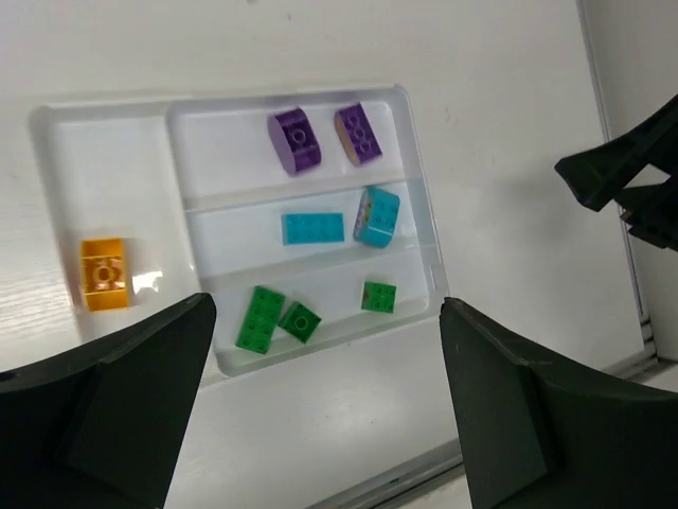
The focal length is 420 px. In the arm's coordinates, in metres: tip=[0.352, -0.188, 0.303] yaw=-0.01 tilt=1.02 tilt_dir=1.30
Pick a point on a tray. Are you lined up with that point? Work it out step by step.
Tray: pixel (418, 181)
Going straight down, the gripper lands at: (221, 297)
Gap right in the picture ≈ 0.214 m
Gap up in the picture ≈ 0.134 m
Picture right, in the arm's axes = (cos(yaw), sin(yaw)) = (cos(-0.01), sin(-0.01)) = (1.000, -0.010)
Picture up, in the arm's axes = (-sin(yaw), cos(yaw)) = (0.010, 1.000)
Move = gap right · picture right + gap up · picture up = 0.214 · (1.000, -0.010) + 0.134 · (0.010, 1.000) = (0.215, 0.132) m
Goal = tip + move = (0.352, -0.188) + (0.215, 0.132) = (0.567, -0.056) m
Distance to move = √(0.215² + 0.132²) = 0.252 m
Lined up (within 0.02 m)? 0.252 ≥ 0.02, so no
